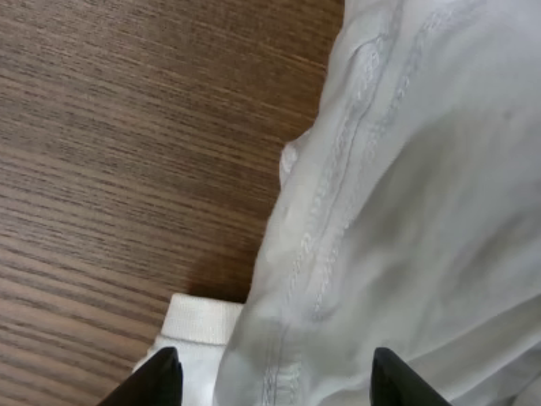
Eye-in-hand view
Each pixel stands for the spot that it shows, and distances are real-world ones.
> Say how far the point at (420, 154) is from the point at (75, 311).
About 4.9 inches.
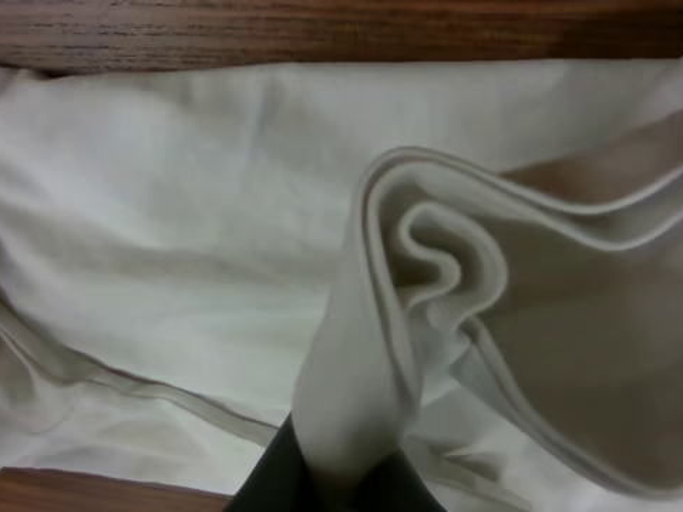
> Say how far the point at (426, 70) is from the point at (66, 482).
About 10.1 inches.
